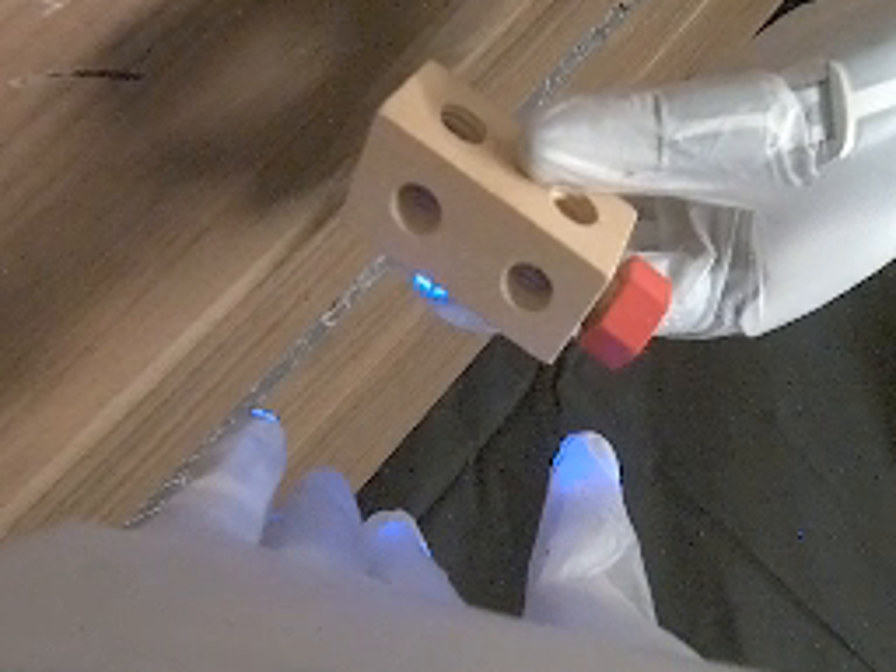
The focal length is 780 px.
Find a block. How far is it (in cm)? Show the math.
Pixel: (502, 215)
Opposite edges: (368, 133), (593, 305)
Span in the image = sqrt((593 - 368)**2 + (305 - 133)**2) = 283 px
Real span ~ 6.6 cm
Distance from the camera = focal length * real span / span in the image = 780 * 6.6 / 283 = 18.2 cm
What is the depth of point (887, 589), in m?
0.695
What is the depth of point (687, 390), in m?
0.724
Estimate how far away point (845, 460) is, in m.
0.724
